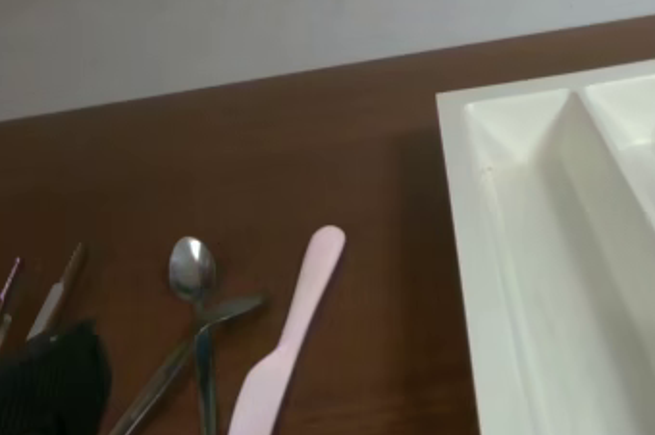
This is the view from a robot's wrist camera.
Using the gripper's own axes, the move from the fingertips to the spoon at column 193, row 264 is 5.0 in left, 6.4 in down and 8.9 in forward.
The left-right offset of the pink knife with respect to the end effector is 2.8 in left.
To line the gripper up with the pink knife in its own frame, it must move 6.9 in down.
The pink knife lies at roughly 11.9 in from the camera.
